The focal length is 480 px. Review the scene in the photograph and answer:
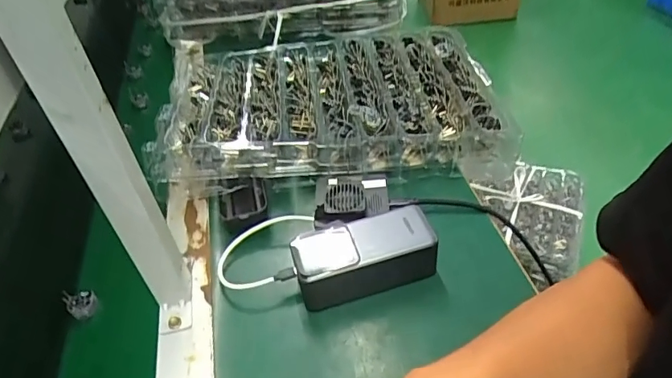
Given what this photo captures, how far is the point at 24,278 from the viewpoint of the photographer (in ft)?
2.062

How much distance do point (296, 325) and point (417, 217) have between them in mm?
148

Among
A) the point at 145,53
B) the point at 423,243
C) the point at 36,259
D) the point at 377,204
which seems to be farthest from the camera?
the point at 145,53

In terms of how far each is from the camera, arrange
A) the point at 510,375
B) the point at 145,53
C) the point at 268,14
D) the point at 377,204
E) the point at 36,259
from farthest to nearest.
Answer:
1. the point at 145,53
2. the point at 268,14
3. the point at 36,259
4. the point at 377,204
5. the point at 510,375

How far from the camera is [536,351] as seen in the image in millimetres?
326

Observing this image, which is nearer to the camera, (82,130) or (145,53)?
(82,130)

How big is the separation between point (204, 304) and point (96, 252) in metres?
0.138

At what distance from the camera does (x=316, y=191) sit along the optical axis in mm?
538

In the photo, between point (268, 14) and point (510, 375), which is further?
point (268, 14)

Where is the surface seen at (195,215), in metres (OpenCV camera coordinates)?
(-0.157, 0.030, 0.541)

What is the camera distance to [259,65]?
662 millimetres

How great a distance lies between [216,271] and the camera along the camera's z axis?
480 mm

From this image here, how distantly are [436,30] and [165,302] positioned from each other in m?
0.520

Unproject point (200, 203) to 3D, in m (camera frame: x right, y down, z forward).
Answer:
(-0.153, 0.017, 0.547)

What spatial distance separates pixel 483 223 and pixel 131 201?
336mm

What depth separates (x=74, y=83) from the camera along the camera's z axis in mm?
304

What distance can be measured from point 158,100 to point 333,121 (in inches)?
12.08

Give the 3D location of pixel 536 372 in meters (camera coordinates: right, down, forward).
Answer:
(0.134, 0.123, 0.323)

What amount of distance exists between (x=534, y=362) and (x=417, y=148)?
27.8 cm

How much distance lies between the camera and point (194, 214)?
1.773 feet

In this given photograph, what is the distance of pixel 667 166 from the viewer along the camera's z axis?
33.2 cm

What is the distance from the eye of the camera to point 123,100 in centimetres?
71.4

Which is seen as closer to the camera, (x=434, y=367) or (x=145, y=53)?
(x=434, y=367)
